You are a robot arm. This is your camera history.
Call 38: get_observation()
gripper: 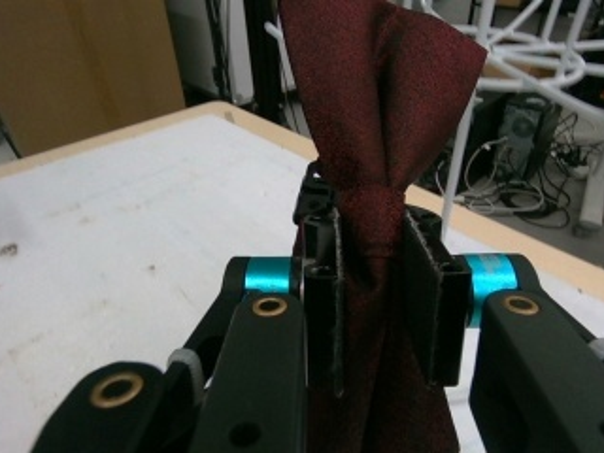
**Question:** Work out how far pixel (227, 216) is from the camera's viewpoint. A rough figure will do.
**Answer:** 450 mm

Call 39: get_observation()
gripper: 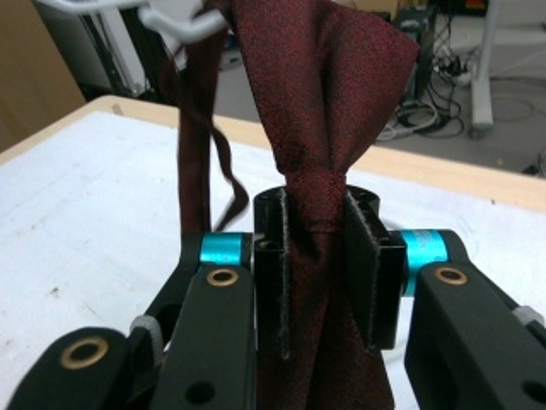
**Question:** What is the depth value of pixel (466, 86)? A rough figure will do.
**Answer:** 1708 mm

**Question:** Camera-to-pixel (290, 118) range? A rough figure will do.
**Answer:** 102 mm

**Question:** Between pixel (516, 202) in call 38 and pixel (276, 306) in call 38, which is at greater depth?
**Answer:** pixel (516, 202) in call 38

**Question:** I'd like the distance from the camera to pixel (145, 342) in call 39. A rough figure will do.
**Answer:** 65 mm

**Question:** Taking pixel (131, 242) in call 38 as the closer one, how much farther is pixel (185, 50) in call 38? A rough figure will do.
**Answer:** 1785 mm

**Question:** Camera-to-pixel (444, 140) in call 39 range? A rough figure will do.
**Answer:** 1443 mm

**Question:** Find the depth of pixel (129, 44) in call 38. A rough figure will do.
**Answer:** 1777 mm

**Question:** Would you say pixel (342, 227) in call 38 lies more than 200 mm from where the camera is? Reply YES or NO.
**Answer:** NO

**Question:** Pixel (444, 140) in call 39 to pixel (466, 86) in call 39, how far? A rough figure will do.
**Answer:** 461 mm

